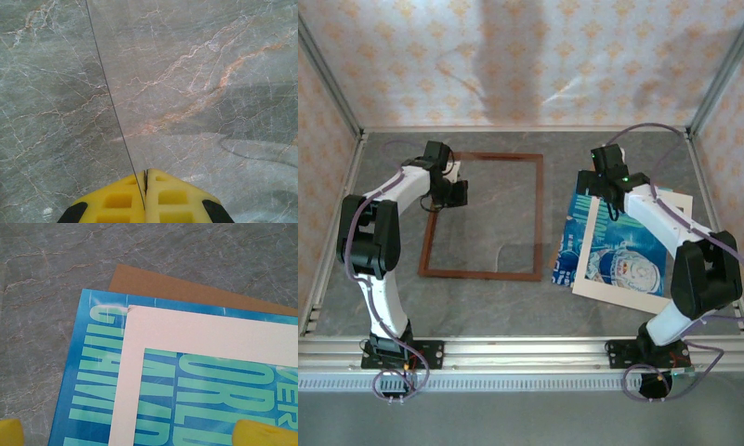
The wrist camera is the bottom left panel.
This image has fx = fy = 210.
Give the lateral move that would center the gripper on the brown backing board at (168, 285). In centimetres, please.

Right by 5.0 centimetres

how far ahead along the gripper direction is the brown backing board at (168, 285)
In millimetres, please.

198 millimetres

